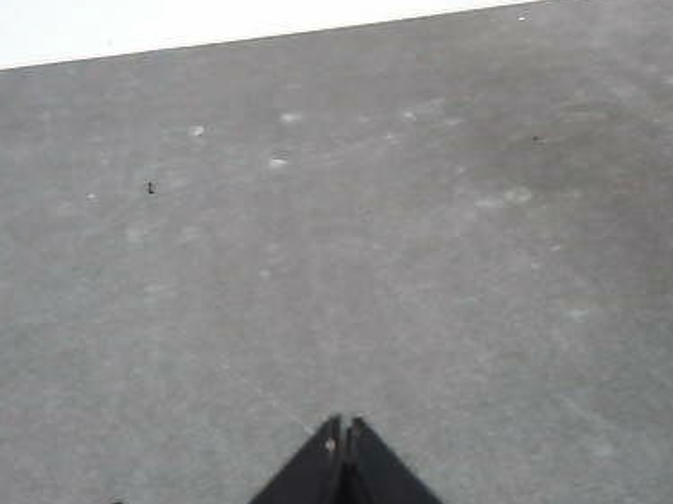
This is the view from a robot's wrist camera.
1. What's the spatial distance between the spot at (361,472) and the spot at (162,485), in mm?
188
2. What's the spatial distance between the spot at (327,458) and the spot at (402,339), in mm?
224
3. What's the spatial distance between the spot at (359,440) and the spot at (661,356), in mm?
227
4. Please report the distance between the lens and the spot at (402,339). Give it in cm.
33.4
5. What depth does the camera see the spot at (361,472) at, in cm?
10.9
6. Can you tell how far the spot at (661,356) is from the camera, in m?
0.312
